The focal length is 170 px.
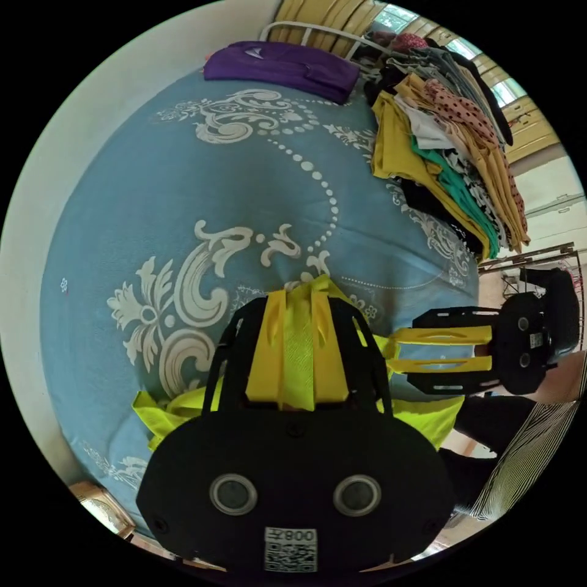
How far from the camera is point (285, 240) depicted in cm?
20.2

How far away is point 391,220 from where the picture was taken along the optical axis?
24.1 cm

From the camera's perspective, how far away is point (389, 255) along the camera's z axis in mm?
236

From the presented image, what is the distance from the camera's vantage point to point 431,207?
0.788 feet

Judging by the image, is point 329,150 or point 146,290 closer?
point 146,290

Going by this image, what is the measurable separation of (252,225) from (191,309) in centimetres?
12.1

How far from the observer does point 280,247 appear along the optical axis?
0.201 metres

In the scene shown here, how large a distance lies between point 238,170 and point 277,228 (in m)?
0.106

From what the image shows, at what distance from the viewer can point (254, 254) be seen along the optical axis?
0.193 metres

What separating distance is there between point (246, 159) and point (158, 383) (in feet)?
1.049

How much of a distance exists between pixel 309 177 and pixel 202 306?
0.739 feet

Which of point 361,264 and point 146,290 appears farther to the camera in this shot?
point 361,264

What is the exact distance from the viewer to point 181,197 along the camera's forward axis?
0.560ft

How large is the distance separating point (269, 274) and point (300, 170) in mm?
163

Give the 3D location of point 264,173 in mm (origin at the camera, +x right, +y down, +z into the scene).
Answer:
(-45, -171, 199)

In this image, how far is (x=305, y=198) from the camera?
210mm

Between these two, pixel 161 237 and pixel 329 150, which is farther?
pixel 329 150

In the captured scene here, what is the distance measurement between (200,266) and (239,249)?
5.0cm

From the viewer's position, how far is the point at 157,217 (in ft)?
0.532

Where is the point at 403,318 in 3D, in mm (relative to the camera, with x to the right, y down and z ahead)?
(165, 32, 237)

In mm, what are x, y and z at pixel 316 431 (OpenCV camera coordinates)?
(6, 44, 46)
